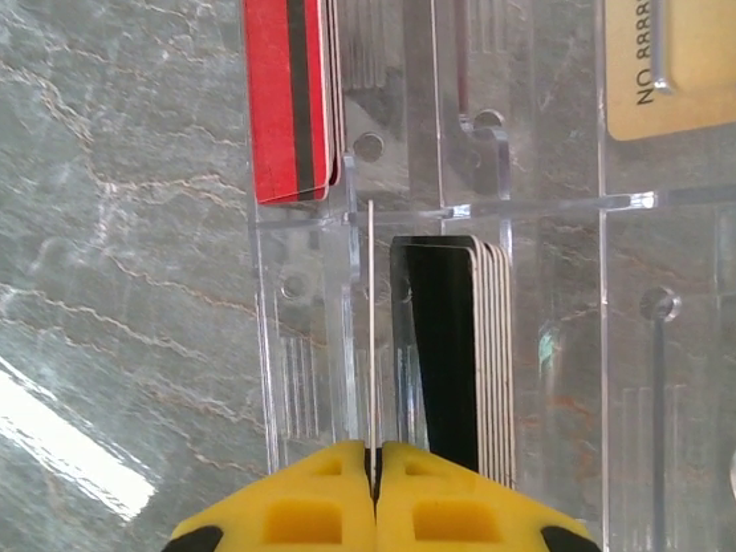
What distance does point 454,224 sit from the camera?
6.22 inches

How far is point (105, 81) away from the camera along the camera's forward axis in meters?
0.15

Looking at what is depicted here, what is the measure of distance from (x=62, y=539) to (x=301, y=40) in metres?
0.17

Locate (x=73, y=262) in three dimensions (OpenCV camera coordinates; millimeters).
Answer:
(-89, -4, 157)

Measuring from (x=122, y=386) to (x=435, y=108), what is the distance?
128 mm

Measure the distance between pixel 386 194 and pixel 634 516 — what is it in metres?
0.13

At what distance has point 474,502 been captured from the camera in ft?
0.23

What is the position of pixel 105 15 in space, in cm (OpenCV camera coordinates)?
(-7.6, -7.6, 15.1)

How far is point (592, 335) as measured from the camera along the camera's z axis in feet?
0.53

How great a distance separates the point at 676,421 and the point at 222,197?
0.16 meters

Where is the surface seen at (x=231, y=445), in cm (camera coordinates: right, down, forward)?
(-4.3, 5.3, 16.3)

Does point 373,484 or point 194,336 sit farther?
point 194,336

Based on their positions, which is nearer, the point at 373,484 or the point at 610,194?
the point at 373,484

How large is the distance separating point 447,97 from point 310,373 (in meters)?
0.09

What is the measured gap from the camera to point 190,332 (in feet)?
0.52

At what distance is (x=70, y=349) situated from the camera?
159mm

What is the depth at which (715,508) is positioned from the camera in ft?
0.55

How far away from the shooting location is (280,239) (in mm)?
157

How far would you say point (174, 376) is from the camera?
0.16 m

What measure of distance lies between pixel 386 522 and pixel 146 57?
5.72 inches

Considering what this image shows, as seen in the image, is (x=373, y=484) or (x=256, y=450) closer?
(x=373, y=484)
